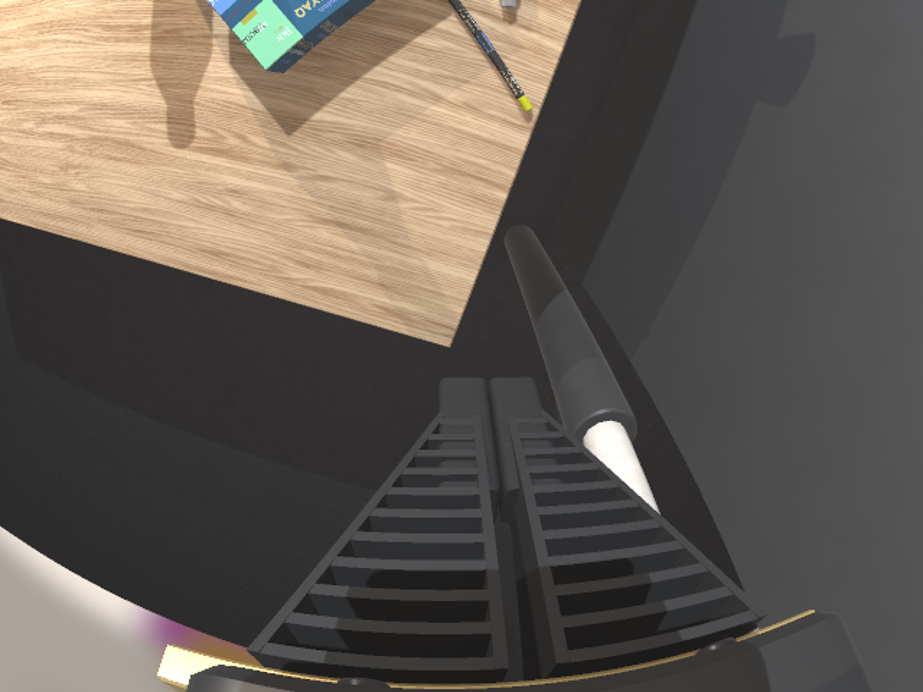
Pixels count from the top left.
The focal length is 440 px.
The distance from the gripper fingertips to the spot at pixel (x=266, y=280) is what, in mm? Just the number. 391
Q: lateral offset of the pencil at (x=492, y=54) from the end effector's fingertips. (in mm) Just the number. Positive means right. +31
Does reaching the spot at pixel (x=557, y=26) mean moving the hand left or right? right
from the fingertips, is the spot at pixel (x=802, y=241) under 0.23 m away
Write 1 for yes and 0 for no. 0
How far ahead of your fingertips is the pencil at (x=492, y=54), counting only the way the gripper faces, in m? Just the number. 0.310
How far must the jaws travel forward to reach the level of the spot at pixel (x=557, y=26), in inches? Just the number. 12.5
